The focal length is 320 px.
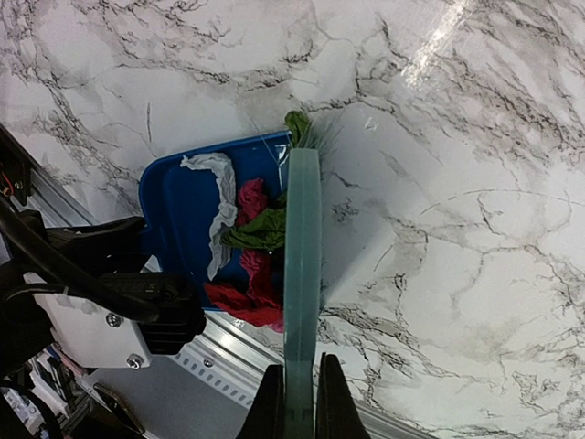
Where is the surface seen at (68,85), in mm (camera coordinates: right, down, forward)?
(-194, -117, 219)

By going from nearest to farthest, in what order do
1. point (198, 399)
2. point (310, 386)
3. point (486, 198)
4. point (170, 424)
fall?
point (310, 386)
point (486, 198)
point (198, 399)
point (170, 424)

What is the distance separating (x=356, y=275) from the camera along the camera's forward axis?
0.20m

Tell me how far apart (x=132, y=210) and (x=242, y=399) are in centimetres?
23.8

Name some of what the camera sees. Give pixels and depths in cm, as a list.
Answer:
- mint brush (302, 257): 8.3 cm
- table (457, 230): 17.0 cm

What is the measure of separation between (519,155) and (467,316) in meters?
0.12

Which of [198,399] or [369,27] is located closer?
[369,27]

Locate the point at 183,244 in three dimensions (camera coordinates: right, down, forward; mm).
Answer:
(-79, 21, 237)

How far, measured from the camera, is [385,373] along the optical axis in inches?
9.16

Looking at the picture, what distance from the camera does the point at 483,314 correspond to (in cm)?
18.4

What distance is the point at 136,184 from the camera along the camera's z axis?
23.3cm

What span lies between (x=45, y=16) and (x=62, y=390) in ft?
2.70

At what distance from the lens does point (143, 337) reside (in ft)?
0.40

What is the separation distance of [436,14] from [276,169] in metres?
0.13

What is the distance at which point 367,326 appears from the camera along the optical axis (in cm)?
21.8

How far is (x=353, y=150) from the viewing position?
6.78 inches

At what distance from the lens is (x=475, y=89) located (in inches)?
5.37

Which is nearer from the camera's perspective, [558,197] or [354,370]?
[558,197]
